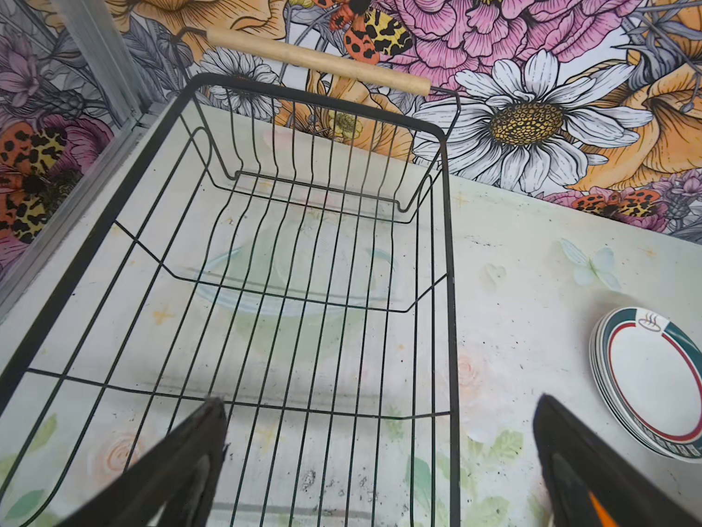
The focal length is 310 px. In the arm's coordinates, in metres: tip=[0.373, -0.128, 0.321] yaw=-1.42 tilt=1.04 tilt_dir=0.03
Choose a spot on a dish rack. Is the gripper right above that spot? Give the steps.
Dish rack: at (255, 284)
Spot straight below the gripper: (325, 442)
Gap right in the picture ≈ -0.106 m
Gap up in the picture ≈ 0.167 m
Picture right, in the arm's axes = (cos(yaw), sin(yaw)) = (cos(-1.42), sin(-1.42)) = (0.150, -0.989)
Picture up, in the arm's axes = (-sin(yaw), cos(yaw)) = (0.989, 0.150)
Move = gap right × picture right + gap up × picture up = -0.106 × (0.150, -0.989) + 0.167 × (0.989, 0.150) = (0.149, 0.130) m
New position = tip + move = (0.373, -0.128) + (0.149, 0.130) = (0.522, 0.002) m
Distance to move = √(0.149² + 0.130²) = 0.198 m
Lined up (within 0.02 m)? 0.198 ≥ 0.02, so no
